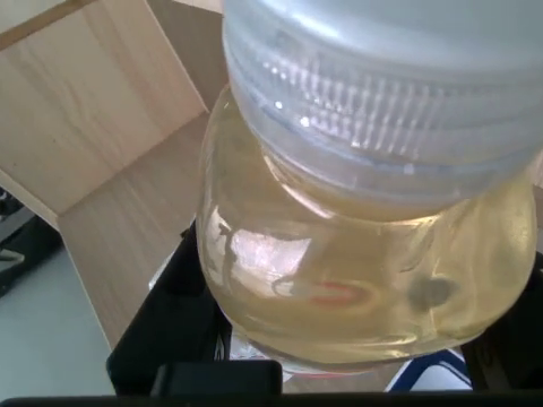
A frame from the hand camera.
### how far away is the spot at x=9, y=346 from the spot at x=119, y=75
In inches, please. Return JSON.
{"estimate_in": 57.6}

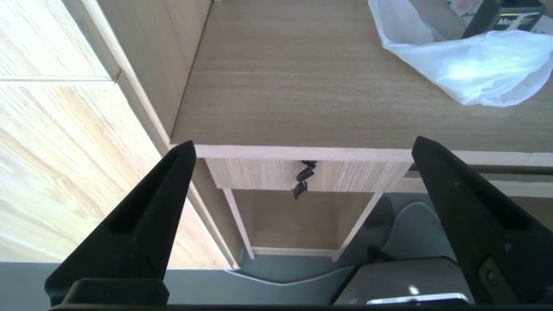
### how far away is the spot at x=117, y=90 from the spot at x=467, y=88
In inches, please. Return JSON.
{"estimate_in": 16.1}

